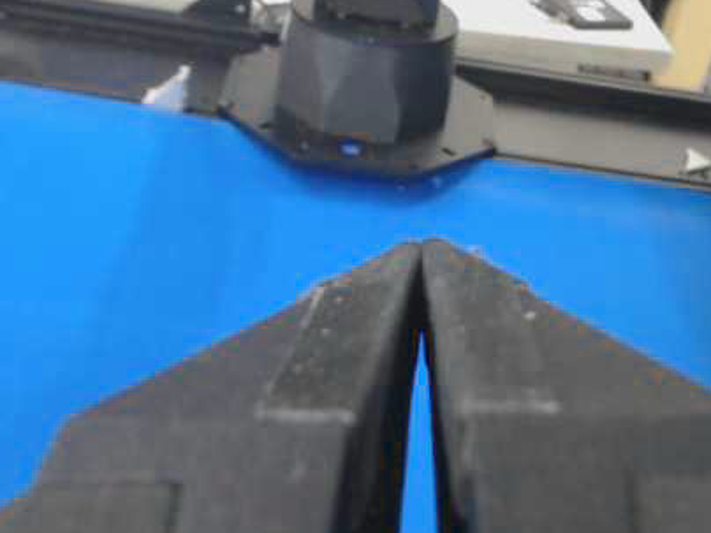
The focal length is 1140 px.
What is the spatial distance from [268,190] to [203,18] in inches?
10.07

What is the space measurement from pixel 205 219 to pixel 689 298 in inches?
11.09

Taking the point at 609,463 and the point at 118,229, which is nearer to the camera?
the point at 609,463

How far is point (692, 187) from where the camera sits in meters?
0.770

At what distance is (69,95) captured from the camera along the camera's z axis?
742mm

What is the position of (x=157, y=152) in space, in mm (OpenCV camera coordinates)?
(-121, -70, 707)

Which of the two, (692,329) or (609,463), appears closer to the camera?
(609,463)

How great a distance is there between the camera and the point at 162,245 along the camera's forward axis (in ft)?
2.045

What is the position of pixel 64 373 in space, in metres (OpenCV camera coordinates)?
(-0.130, 0.048, 0.523)

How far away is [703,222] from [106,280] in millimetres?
381

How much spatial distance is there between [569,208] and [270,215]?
0.636ft

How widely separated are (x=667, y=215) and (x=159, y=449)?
0.686 meters

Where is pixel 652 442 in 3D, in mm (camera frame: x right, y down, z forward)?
(21, 13, 81)

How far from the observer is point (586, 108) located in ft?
2.865

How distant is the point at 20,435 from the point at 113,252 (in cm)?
14.4

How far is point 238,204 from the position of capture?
667 mm

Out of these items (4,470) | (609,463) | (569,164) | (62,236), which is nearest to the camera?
(609,463)

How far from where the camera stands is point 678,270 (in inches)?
26.72

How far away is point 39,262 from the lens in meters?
0.592

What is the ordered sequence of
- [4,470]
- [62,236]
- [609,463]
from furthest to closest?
1. [62,236]
2. [4,470]
3. [609,463]

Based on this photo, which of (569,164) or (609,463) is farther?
(569,164)

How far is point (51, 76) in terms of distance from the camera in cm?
80.0

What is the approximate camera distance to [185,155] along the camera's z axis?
0.707 m
